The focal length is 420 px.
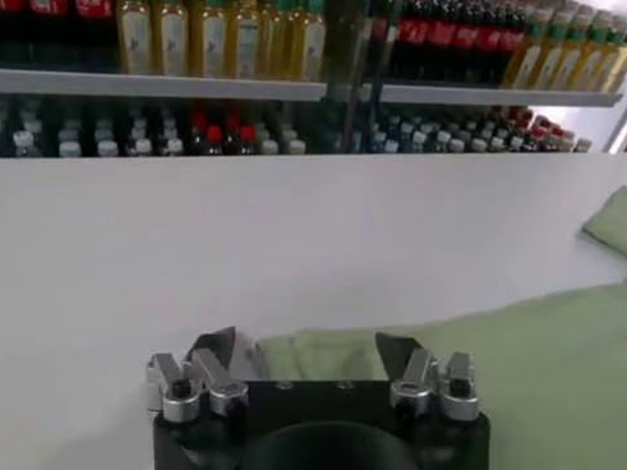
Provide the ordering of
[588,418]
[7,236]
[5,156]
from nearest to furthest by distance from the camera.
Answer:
[588,418]
[7,236]
[5,156]

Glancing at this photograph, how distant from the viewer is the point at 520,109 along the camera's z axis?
4.712 ft

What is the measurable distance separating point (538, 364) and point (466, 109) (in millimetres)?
1330

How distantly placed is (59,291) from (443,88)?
1.039 meters

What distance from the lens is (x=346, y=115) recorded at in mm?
922

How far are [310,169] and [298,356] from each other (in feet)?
0.762

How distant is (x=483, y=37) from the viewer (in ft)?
3.466

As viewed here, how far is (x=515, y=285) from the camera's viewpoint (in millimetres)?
323

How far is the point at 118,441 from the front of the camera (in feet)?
0.575

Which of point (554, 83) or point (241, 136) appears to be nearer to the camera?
point (241, 136)

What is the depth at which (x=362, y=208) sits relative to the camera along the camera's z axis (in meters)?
0.374

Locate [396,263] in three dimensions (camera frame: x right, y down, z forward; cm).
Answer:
(6.1, 2.2, 31.9)

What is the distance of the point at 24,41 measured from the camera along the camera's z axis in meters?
0.712

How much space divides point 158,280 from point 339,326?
116mm

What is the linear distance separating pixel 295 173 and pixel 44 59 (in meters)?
0.639

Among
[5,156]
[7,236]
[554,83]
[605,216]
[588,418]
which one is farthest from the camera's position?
[554,83]

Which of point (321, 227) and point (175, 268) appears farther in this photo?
point (321, 227)

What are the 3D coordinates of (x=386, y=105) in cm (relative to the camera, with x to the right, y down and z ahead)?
(21.6, -38.8, 127.9)

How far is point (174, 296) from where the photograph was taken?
0.820ft

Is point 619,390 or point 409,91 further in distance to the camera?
point 409,91

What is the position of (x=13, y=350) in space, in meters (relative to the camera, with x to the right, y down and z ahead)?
(-0.152, 0.058, 0.200)

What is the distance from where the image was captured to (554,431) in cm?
22.3

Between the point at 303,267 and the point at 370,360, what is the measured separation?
80mm
